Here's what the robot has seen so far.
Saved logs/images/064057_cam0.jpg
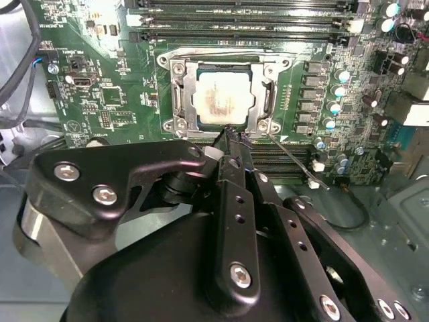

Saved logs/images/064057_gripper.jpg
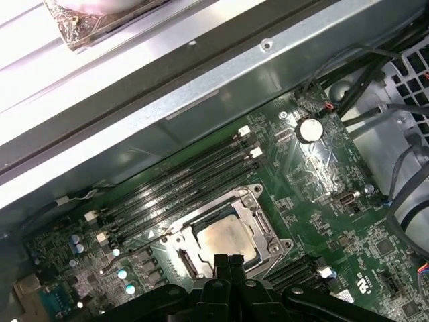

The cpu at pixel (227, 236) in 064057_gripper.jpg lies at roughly 22.7 cm from the camera.
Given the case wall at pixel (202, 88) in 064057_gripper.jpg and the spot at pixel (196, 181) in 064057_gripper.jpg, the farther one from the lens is the spot at pixel (196, 181) in 064057_gripper.jpg.
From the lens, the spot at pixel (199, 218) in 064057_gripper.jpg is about 23.3 cm away.
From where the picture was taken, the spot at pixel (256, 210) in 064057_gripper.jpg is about 23.1 cm away.
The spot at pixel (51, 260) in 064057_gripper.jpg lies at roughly 23.6 cm from the camera.
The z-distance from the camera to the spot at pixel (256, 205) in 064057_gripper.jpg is 23.2 cm.
